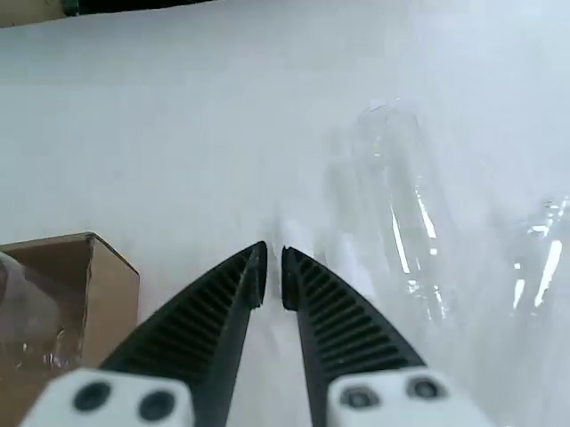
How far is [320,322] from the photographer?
0.10 m

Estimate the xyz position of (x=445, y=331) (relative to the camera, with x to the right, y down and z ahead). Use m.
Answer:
(0.079, 0.058, 0.193)

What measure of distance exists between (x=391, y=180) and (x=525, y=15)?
0.17 metres

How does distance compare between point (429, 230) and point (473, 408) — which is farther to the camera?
point (429, 230)

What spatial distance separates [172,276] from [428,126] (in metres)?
0.18

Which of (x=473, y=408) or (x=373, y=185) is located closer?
(x=473, y=408)

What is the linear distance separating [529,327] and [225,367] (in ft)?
0.52

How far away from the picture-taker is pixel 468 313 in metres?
0.20

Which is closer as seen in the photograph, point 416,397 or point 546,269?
point 416,397

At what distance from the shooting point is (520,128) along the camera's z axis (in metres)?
0.24

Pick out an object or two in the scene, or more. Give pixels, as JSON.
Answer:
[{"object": "clear bottle", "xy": [400, 205]}]

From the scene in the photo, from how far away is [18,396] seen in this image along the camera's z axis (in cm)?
20.4

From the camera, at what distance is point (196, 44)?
330mm

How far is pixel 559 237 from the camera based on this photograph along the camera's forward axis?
0.678ft

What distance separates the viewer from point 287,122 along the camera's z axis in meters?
0.27

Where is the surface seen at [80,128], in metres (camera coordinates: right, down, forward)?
(-0.147, -0.059, 0.301)

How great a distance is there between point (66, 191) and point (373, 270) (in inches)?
8.10

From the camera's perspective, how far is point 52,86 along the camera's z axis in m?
0.33
